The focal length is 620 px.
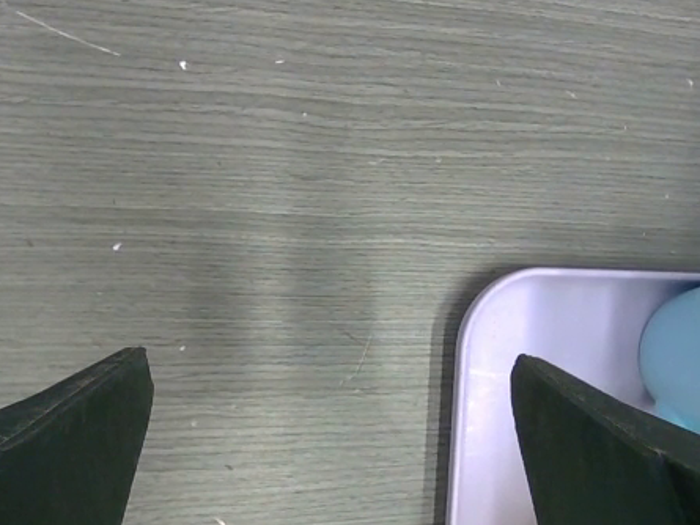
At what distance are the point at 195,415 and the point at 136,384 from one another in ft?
0.36

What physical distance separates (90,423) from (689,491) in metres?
0.10

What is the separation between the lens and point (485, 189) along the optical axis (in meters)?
0.27

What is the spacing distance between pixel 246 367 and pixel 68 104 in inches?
4.65

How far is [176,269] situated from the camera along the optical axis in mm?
235

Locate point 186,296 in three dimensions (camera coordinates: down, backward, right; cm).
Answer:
(1.3, -23.6, -6.3)

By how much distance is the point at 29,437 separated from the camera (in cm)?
8.8

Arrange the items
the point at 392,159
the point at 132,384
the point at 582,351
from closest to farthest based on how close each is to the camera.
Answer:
the point at 132,384 < the point at 392,159 < the point at 582,351

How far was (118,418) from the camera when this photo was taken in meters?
0.12

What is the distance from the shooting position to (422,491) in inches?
10.26

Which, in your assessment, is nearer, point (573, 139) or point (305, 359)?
point (305, 359)

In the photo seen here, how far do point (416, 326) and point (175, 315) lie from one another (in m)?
0.10

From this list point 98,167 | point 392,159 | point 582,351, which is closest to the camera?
point 98,167

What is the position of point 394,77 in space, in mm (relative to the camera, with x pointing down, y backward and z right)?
(-75, -254, 18)

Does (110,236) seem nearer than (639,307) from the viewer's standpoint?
Yes

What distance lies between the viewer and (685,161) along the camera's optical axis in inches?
11.33

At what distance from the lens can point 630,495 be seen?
8.8 centimetres

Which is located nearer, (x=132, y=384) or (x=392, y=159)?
(x=132, y=384)

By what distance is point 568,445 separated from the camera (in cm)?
11.2

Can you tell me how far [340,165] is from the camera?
0.819ft

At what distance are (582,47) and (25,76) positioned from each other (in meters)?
0.23

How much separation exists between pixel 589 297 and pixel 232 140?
0.550 ft

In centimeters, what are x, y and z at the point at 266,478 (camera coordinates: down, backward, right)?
(8.8, -24.5, -3.4)
